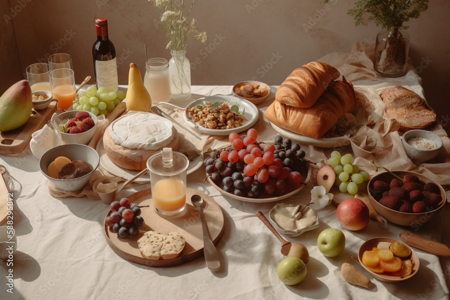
- how wide would u say the wine bottle is
(in meters)
- Just about 0.07 m.
- the wine bottle vs the bowl of raspberries at (x=406, y=198), which is bigger irl
- bigger is the wine bottle
- Do you think the round wooden tray or the plate of granola at (x=220, y=114) is closer to the camera?
- Going with the round wooden tray.
- Which one is deeper in the image, the bowl of raspberries at (x=406, y=198) or the bread loaf at (x=316, y=112)?
- The bread loaf, I'd say.
- What is the maximum extent of the plate of granola at (x=220, y=114)? (in meters)
- Best guess, 0.25 m.
- What is the distance between the camera and the wine bottle? (in meters)
- I'd say 2.15 m.
- What length does the bread loaf at (x=316, y=112) have? (in meters)
- I'd put the bread loaf at (x=316, y=112) at 0.27 m.
